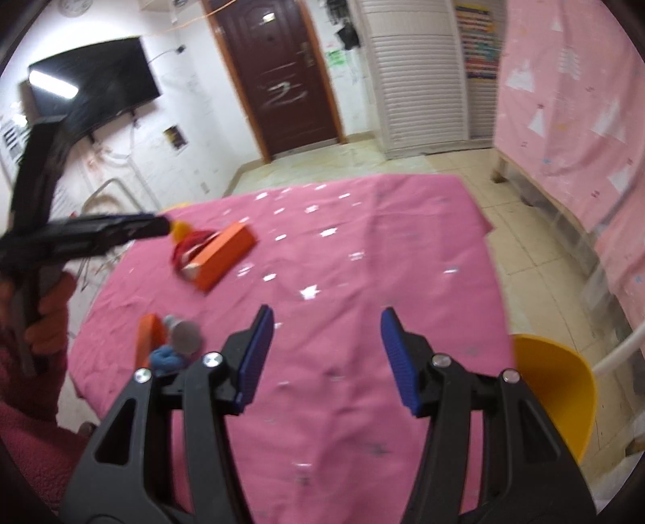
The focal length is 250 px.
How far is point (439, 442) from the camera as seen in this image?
44mm

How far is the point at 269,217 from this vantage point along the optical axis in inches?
12.27

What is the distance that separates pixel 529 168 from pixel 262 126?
7.702ft

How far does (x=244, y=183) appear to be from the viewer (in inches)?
90.36

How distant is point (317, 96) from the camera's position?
2060mm

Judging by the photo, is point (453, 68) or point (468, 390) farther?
point (453, 68)

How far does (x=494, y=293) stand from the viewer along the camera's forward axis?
16.4 centimetres

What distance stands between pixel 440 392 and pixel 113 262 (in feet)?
4.184

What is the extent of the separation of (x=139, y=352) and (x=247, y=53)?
101.16 inches

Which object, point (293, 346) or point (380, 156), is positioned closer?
point (293, 346)

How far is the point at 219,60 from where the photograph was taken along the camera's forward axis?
5.434 feet

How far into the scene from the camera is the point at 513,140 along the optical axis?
3.358 feet

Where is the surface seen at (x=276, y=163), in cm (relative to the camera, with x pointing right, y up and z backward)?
(-52.5, 94.3, -242.8)

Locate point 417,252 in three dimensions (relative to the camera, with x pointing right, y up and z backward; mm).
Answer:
(81, 1, -213)

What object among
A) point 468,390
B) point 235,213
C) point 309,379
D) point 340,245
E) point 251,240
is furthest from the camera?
point 235,213

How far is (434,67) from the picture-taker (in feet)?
4.341

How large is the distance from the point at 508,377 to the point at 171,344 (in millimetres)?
232
